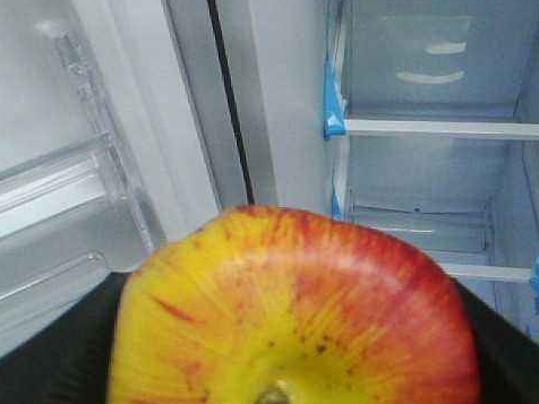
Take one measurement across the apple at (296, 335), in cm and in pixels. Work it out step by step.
True size ≈ 5.6 cm
Endpoints: (114, 335), (471, 335)
Apparent size = 471 − 114 = 357 px
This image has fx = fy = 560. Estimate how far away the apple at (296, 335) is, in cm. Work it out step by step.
Depth = focal length × true size / apparent size = 560 × 5.6 / 357 = 8.8 cm
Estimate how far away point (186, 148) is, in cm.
34.3
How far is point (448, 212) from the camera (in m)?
1.168
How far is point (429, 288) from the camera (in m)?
0.089
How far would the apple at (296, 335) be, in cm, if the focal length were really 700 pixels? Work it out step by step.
Depth = focal length × true size / apparent size = 700 × 5.6 / 357 = 11.0 cm
